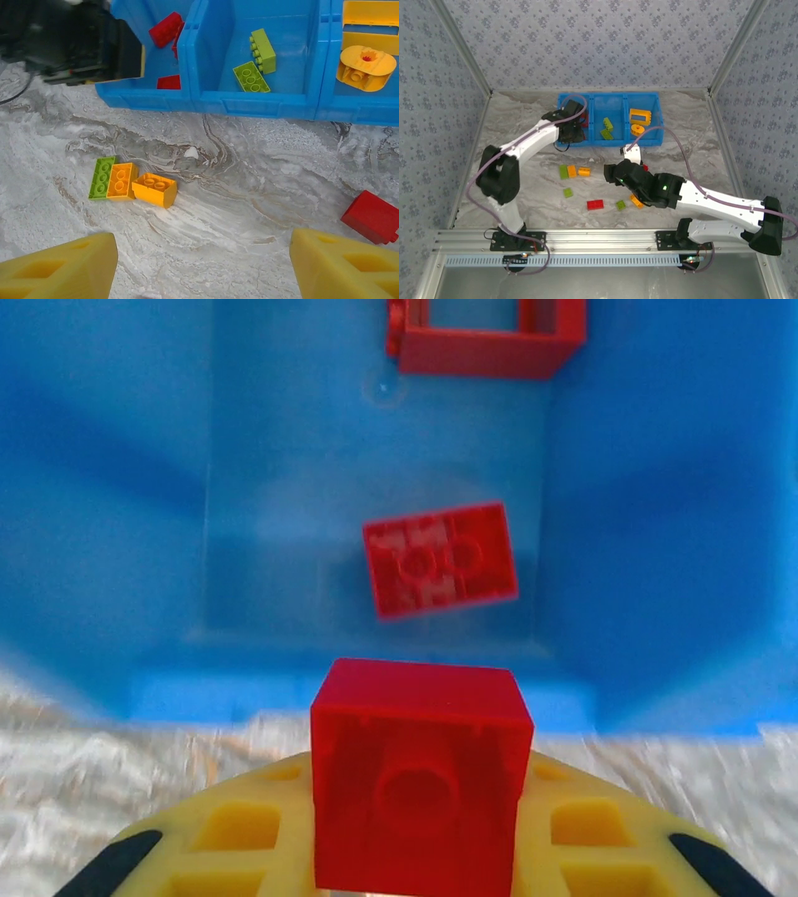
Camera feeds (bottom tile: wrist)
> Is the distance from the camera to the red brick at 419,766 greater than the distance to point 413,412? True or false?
False.
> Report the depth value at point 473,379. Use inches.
Roughly 7.2in.
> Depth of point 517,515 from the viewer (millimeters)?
Estimated at 188mm.
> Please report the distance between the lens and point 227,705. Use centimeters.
Point 227,705 sits about 12.9cm away.
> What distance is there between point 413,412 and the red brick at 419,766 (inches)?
I get 6.0in.
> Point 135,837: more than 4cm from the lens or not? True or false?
True.
